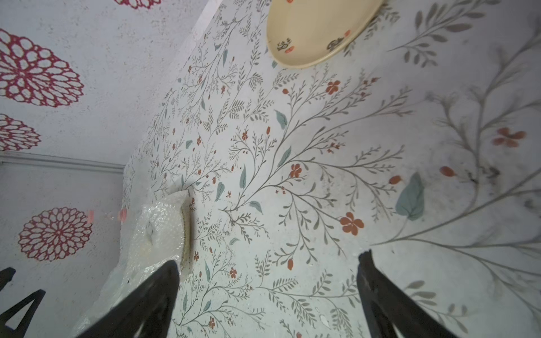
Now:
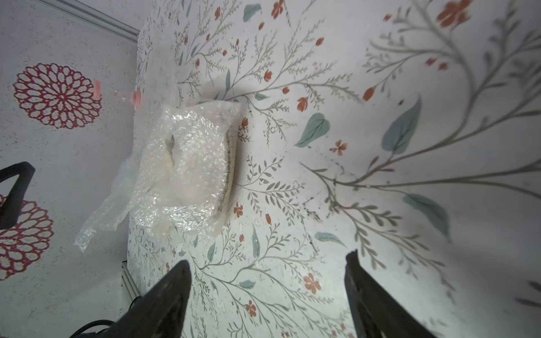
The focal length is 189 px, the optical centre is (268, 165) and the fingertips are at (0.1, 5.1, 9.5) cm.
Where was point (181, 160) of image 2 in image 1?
[157, 237]
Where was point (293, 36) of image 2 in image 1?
[206, 151]
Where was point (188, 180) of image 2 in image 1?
[161, 247]
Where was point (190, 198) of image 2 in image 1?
[163, 257]
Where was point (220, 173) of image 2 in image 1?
[180, 234]
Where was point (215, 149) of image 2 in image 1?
[175, 220]
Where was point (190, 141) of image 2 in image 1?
[161, 222]
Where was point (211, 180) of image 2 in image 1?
[175, 241]
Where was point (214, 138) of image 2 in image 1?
[174, 213]
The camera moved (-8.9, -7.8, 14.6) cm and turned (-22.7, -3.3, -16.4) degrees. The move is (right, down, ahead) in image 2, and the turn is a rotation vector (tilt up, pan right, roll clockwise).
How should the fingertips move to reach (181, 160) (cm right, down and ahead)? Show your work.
Same point in image 1: (157, 237)
Lens distortion: small, but non-square pixels can throw off triangulation
Estimated depth: about 24.1 cm
Right of the camera = (x - centre x) * depth / focal length = (181 - 268) * 24.1 / 189 = -11.1 cm
Down from the camera = (y - centre y) * depth / focal length = (160 - 165) * 24.1 / 189 = -0.6 cm
From the fingertips = (right, down, depth) - fingertips = (-11.1, -0.6, 24.1) - (0.1, 5.1, 9.5) = (-11.2, -5.7, 14.6) cm
Is that point where the fingertips would close? no
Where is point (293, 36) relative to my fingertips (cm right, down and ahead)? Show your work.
Same point in image 1: (206, 151)
Lens distortion: small
Without the rotation = (206, 151) rotated by (22.7, 3.3, 16.4) degrees = (229, 52)
Disparity in x = 229 - 293 = -64 px
Pixels from centre = 229 - 268 = -39 px
Depth = (focal length * move right - pixels from centre * move ahead) / disparity = (189 * (-8.9) - (-39) * 14.6) / (-64) = (-1682.1 - (-569.4)) / (-64) = -1112.7 / (-64) = 17.4 cm
Right of the camera: about 2.3 cm
Down from the camera: about -11.2 cm
From the fingertips = (right, down, depth) - fingertips = (2.3, -11.2, 17.4) - (0.1, 5.1, 9.5) = (2.2, -16.3, 7.9) cm
Is that point where the fingertips would close? no
